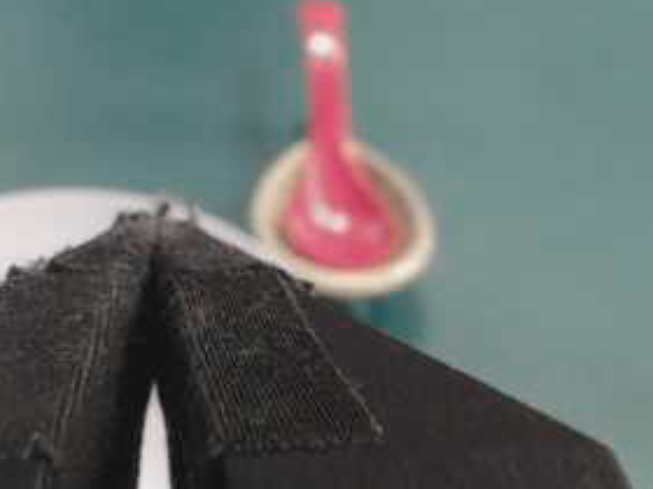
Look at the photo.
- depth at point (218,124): 59.9 centimetres
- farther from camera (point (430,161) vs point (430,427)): point (430,161)
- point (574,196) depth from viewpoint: 58.7 centimetres
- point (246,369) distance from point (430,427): 1.3 centimetres
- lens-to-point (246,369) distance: 8.3 centimetres
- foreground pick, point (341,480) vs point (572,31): point (341,480)
